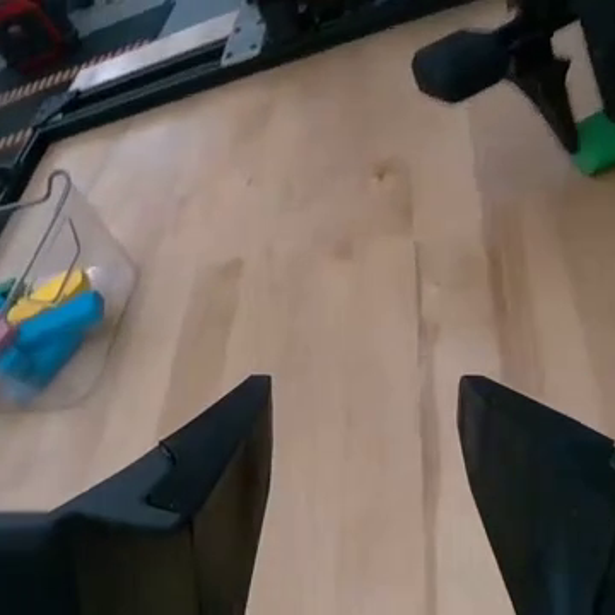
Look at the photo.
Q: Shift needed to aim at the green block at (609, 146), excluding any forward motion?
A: right by 0.183 m, up by 0.036 m
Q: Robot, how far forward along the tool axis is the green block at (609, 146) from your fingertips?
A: about 0.279 m
